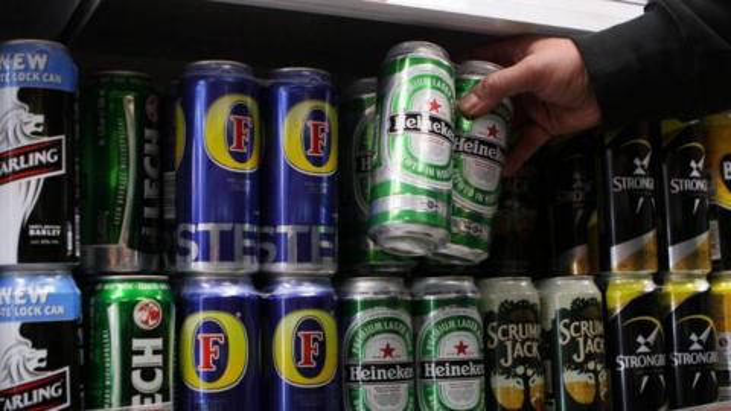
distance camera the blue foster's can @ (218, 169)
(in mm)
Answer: 1119 millimeters.
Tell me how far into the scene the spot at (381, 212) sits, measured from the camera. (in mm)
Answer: 1119 millimeters.
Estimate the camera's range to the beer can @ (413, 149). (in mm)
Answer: 1121 millimeters.
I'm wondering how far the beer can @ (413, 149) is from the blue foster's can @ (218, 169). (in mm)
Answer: 153 millimeters.
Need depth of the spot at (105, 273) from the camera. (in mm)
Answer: 1115 millimeters.
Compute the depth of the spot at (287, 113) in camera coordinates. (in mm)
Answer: 1155 millimeters.
